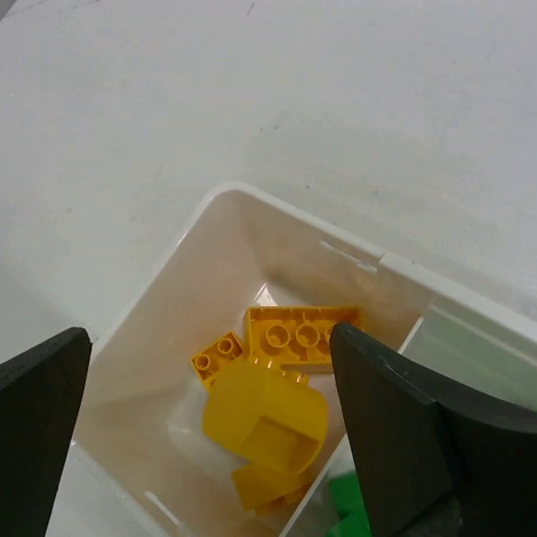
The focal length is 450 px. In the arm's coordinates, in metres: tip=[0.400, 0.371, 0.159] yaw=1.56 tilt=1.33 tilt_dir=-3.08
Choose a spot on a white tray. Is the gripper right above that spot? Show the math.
White tray: at (247, 250)
Going straight down, the gripper lands at: (262, 386)
Error right in the picture ~ -0.007 m
Error up in the picture ~ 0.078 m
Picture right, in the arm's axes = (cos(yaw), sin(yaw)) = (cos(1.56), sin(1.56)) = (0.011, 1.000)
Picture up, in the arm's axes = (-sin(yaw), cos(yaw)) = (-1.000, 0.011)
Move = error right * picture right + error up * picture up = -0.007 * (0.011, 1.000) + 0.078 * (-1.000, 0.011) = (-0.078, -0.006) m
New position = tip + move = (0.400, 0.371) + (-0.078, -0.006) = (0.322, 0.365) m
Distance to move = sqrt((-0.078)**2 + (-0.006)**2) = 0.078 m
Lined up (within 0.02 m)? 0.078 >= 0.02, so no
